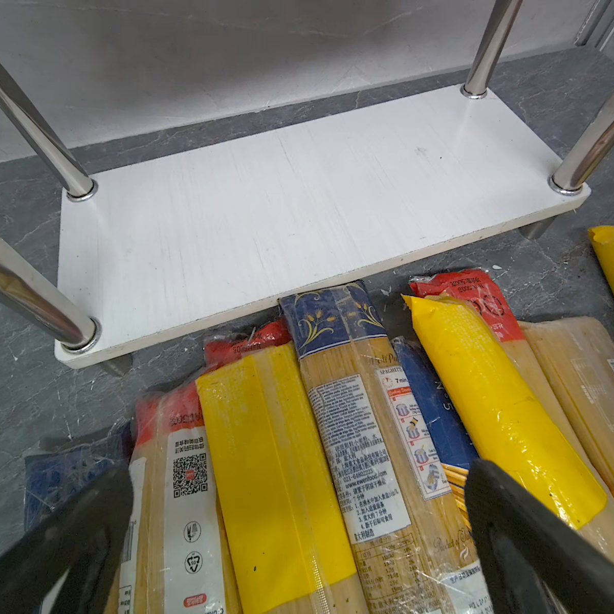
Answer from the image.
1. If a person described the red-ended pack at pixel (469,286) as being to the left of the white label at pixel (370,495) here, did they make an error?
Yes
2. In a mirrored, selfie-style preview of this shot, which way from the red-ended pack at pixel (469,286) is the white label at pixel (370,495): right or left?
Right
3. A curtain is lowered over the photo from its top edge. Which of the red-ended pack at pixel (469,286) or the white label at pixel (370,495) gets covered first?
The red-ended pack
